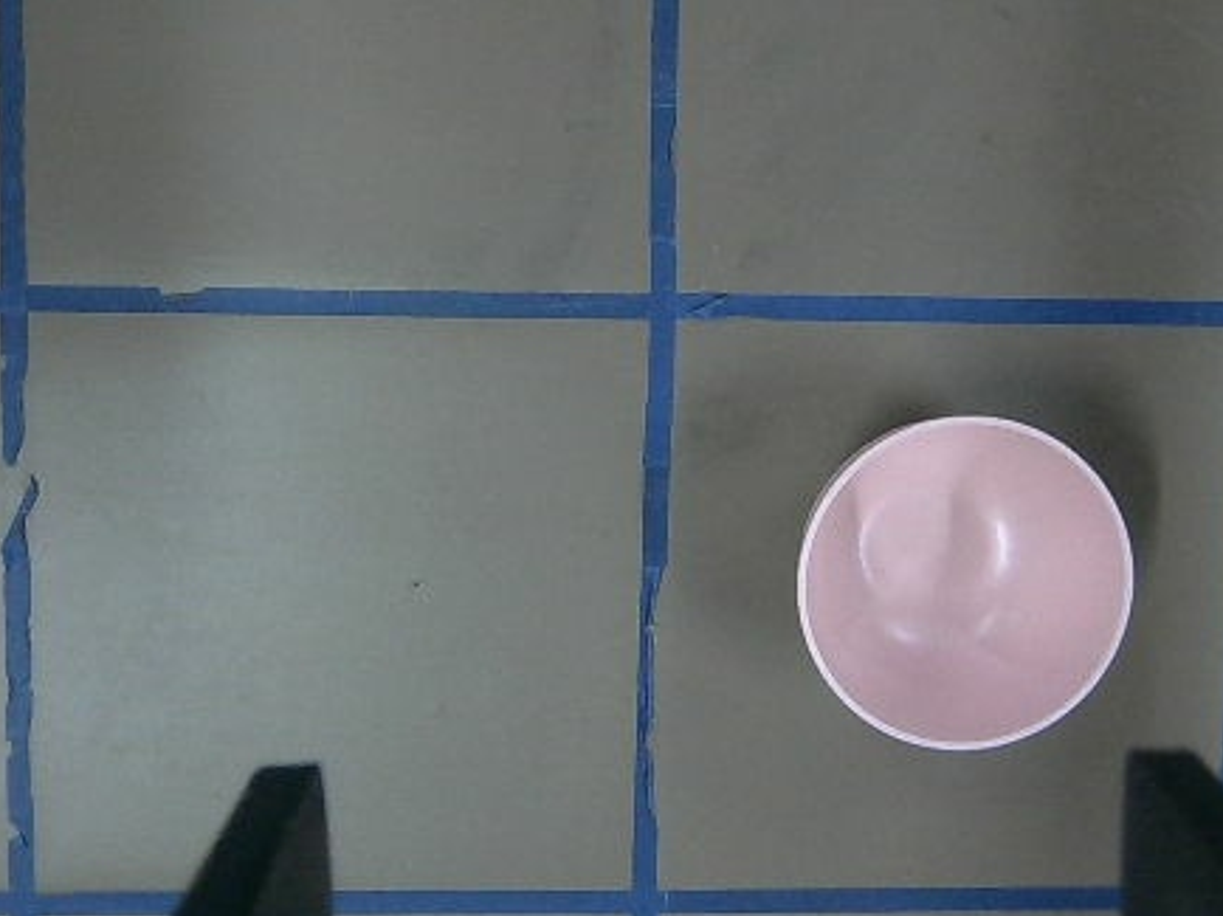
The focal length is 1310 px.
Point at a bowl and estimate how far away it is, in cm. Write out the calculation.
Position in the image: (967, 559)
Edges: (798, 583), (1131, 583)
Span in the image = 1131 - 798 = 333 px
Actual span: about 11.7 cm
Depth = focal length * actual span / span in the image = 1310 * 11.7 / 333 = 46.0 cm
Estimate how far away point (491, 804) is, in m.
0.512
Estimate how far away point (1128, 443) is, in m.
0.511
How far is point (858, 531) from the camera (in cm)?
50.5
